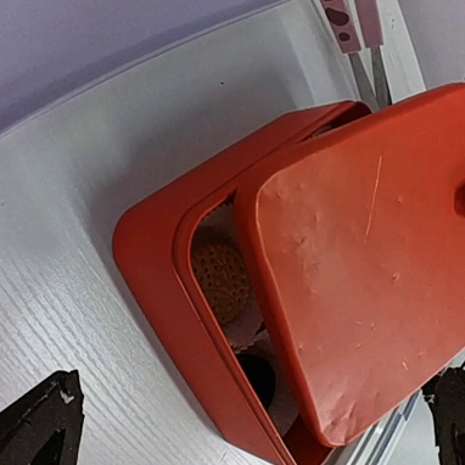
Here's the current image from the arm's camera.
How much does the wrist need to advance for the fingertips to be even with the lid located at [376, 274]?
Approximately 105 millimetres.
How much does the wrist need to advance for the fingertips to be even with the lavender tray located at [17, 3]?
Approximately 117 millimetres.
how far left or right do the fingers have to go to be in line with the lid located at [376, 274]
Right 61 millimetres.
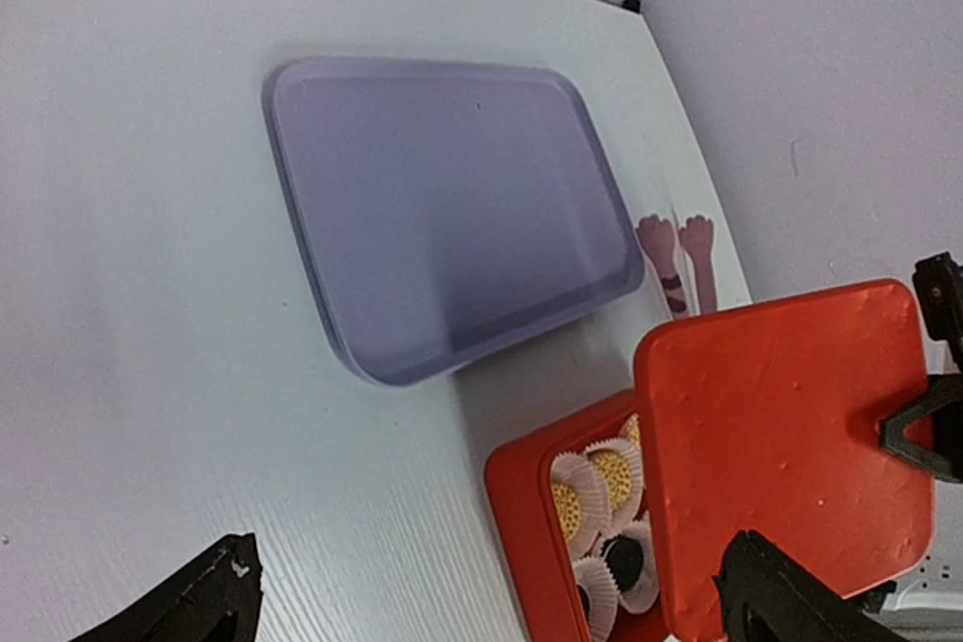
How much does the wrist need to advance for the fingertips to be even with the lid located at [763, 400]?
Approximately 146 millimetres.
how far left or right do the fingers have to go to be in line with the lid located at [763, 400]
Right 141 millimetres.
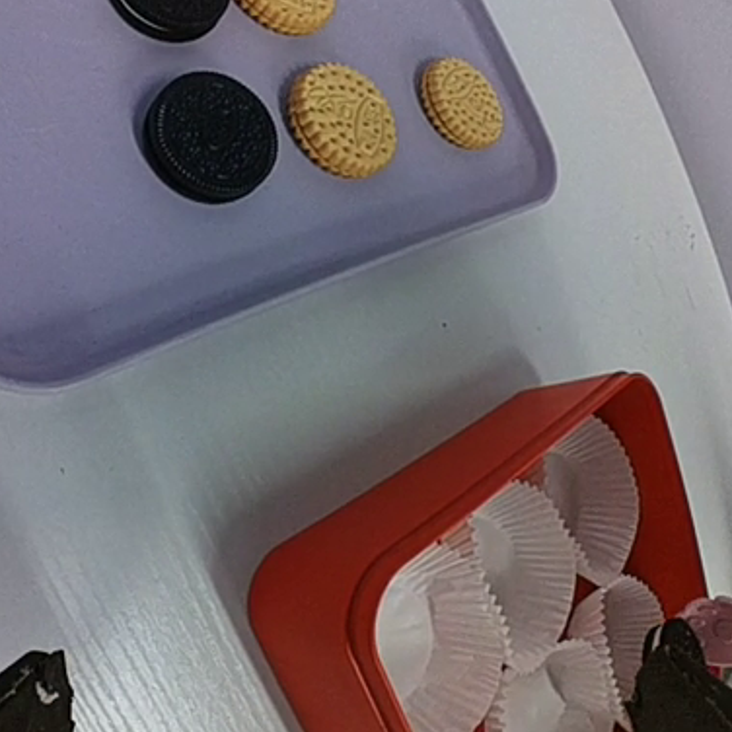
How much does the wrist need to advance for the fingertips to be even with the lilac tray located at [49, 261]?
Approximately 110 millimetres.
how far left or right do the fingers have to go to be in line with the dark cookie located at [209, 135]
Left 47 millimetres.
